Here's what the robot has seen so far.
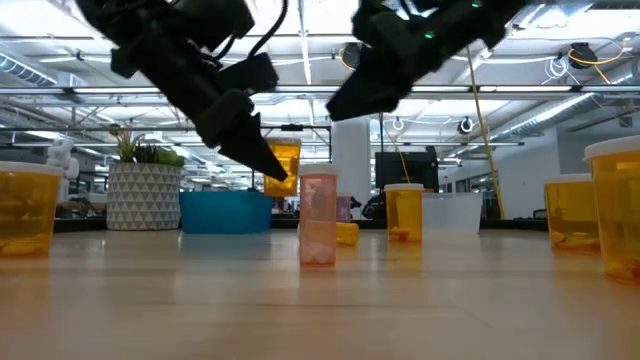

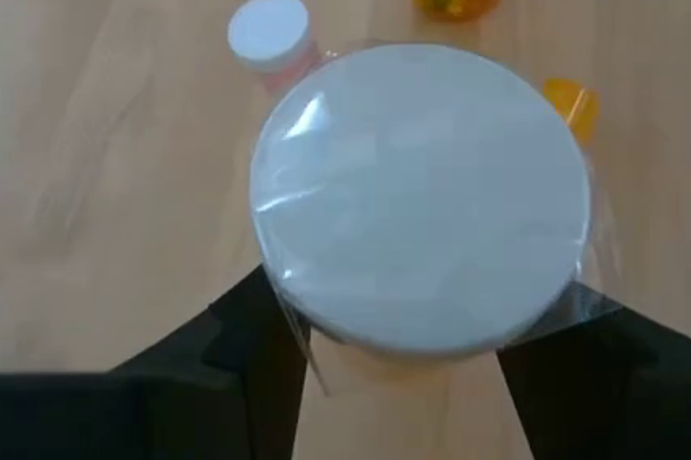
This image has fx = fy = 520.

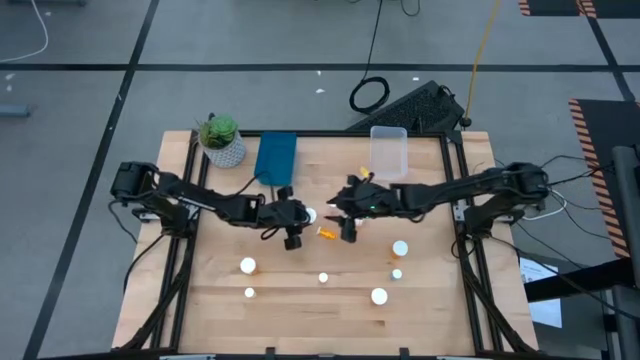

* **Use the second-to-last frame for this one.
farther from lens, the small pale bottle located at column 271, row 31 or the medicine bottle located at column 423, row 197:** The small pale bottle.
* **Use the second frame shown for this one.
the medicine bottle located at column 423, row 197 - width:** 4.3 cm.
